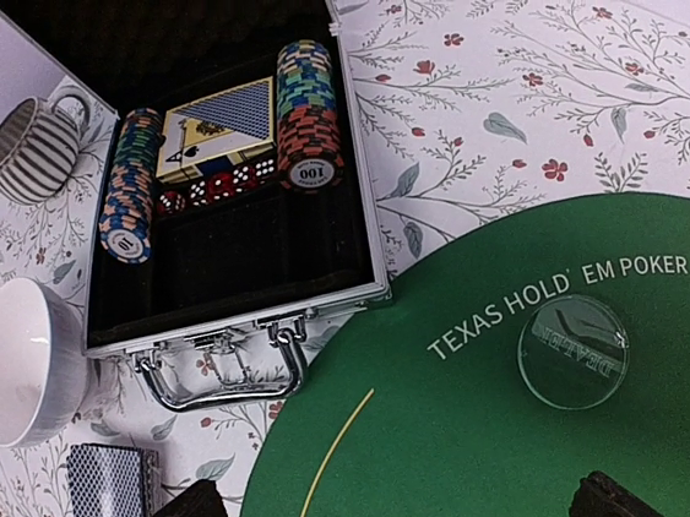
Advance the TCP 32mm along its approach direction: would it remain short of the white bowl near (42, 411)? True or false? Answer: true
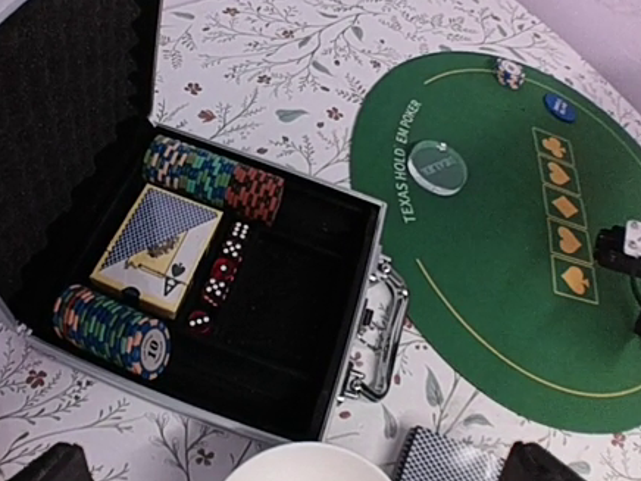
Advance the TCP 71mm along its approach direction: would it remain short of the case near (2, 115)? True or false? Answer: true
